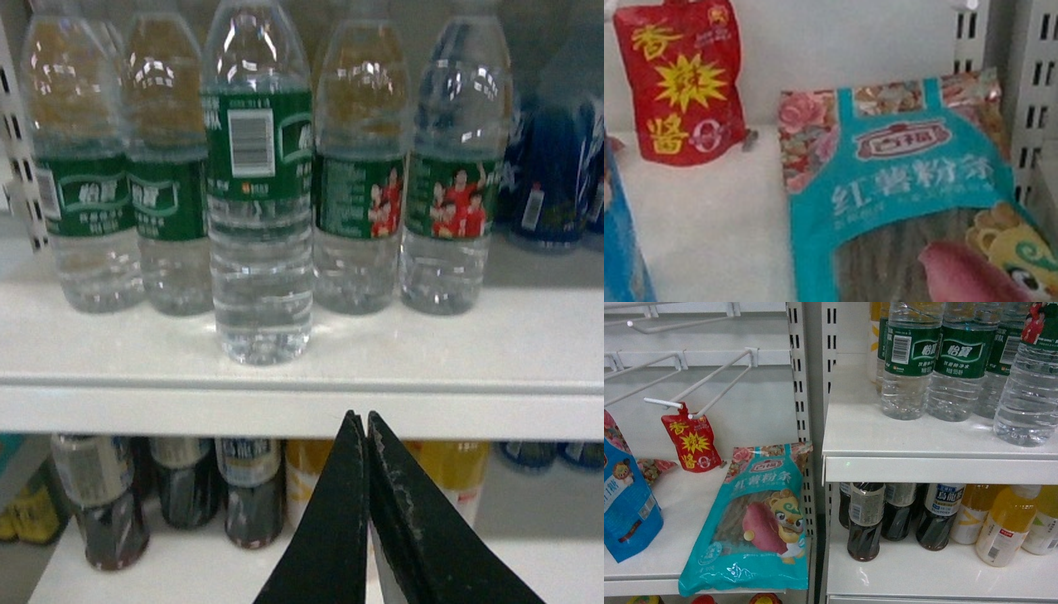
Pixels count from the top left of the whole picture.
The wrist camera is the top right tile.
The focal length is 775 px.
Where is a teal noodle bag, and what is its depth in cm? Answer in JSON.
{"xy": [962, 291], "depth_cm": 48.0}
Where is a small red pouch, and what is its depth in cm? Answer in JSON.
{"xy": [680, 72], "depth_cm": 64.3}
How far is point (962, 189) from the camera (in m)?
0.562
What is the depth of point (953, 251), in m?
0.509
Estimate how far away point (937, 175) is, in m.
0.580
